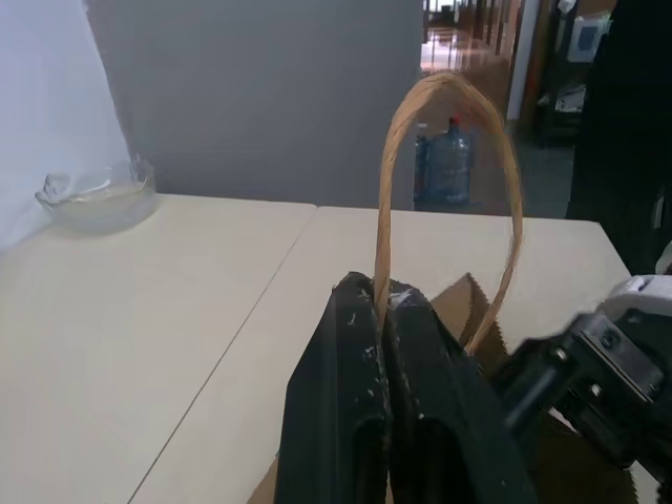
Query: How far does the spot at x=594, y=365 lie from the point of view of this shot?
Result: About 12 centimetres from the camera.
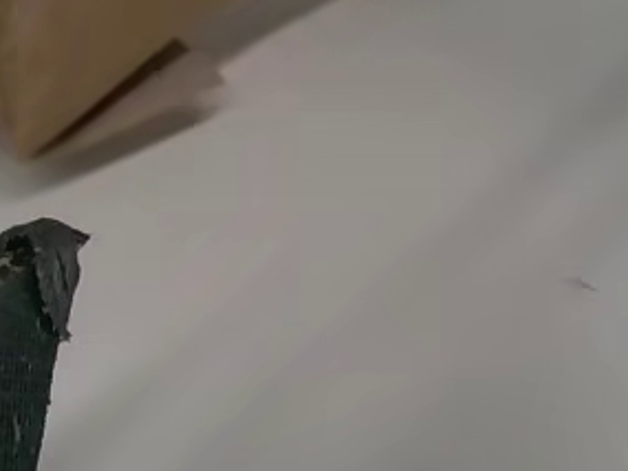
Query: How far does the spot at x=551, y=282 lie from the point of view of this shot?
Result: About 22 centimetres from the camera.
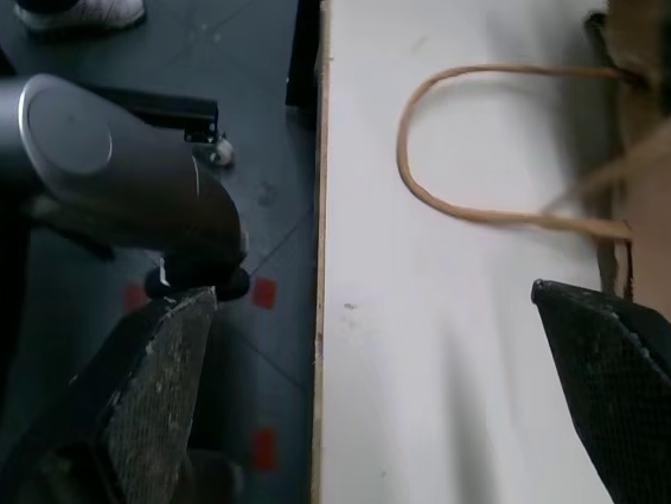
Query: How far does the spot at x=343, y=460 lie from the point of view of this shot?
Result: About 14 centimetres from the camera.
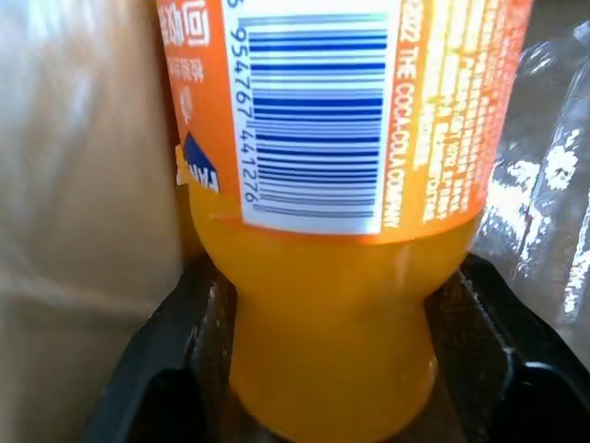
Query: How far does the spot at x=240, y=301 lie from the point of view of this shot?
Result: About 8 centimetres from the camera.
